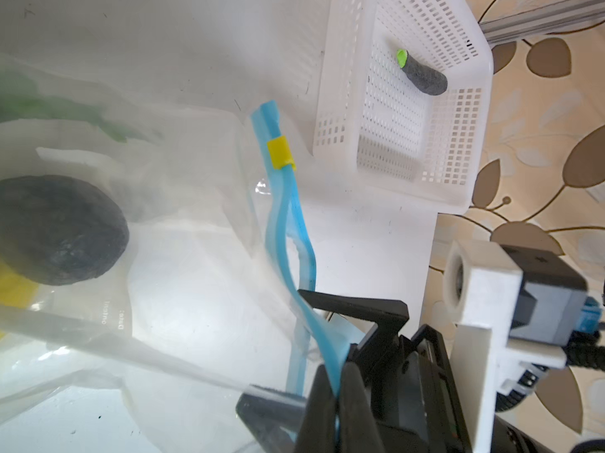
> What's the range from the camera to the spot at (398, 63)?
0.433m.
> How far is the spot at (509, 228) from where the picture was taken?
0.569m.
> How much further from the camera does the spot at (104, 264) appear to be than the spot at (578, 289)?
0.151m.
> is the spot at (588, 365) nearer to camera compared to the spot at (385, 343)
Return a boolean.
True
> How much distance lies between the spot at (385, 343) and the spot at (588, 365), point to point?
0.103m.
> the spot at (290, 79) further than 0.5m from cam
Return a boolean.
False
